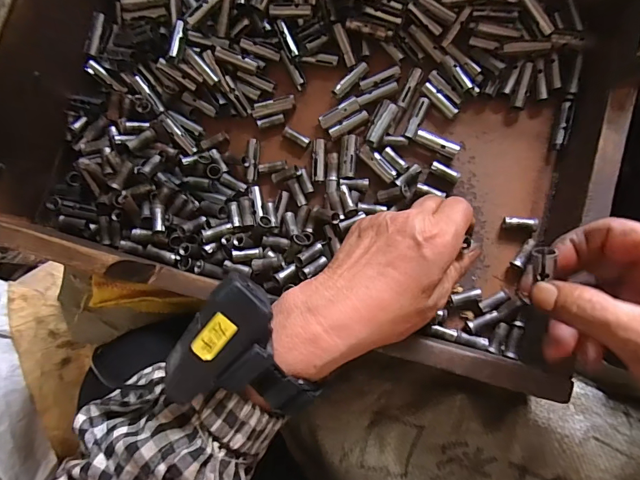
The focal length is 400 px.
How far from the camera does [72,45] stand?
1.134ft

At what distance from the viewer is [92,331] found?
0.41 meters

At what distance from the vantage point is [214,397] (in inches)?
9.08

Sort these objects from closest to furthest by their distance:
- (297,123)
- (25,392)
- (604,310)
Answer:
(604,310), (297,123), (25,392)

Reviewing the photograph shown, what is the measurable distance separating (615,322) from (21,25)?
16.67 inches

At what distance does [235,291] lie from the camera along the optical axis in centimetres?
20.8

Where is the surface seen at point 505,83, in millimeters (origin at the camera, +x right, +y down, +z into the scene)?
(155, -131, 338)

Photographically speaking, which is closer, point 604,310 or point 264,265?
point 604,310

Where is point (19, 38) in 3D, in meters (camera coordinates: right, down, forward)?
(-0.222, -0.149, 0.299)

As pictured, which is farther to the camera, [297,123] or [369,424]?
[297,123]

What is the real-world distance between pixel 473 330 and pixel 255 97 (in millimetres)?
269

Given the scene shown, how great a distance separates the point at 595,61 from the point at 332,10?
21.6 cm

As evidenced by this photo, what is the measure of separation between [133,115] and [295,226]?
17.5cm

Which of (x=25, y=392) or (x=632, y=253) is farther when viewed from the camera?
(x=25, y=392)

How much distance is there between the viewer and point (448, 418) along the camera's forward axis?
32.1 cm

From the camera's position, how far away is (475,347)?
0.32m

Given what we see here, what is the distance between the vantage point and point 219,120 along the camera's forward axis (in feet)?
1.20

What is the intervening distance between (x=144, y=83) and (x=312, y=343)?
27.6cm

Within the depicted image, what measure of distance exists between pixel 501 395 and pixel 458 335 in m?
0.06

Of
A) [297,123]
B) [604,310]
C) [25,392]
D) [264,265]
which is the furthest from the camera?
[25,392]

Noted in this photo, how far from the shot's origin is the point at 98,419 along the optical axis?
255mm

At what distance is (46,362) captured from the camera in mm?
515

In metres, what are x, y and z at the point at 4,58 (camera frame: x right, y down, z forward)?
(-0.227, -0.131, 0.291)
